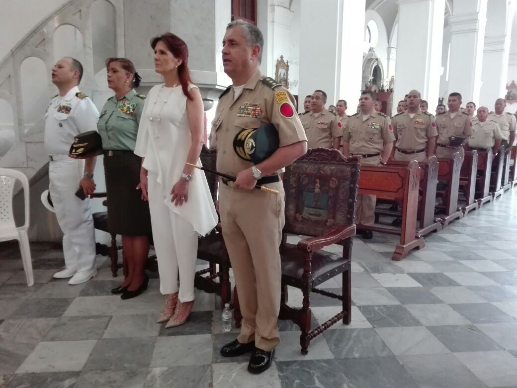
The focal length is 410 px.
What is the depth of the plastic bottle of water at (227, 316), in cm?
242.8
